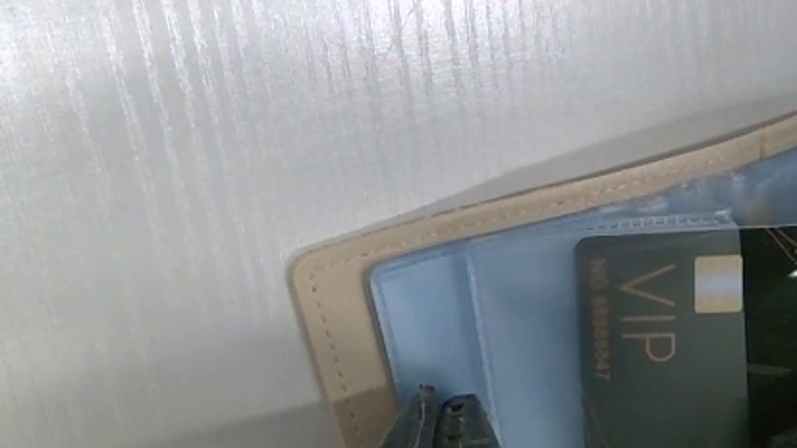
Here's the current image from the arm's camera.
[INFO] claw tip to the card holder at (475, 315) distance: 0.8 inches
[INFO] depth at the dark card: 5.6 inches
[INFO] sideways offset of the dark card from fingertips: 1.9 inches to the right
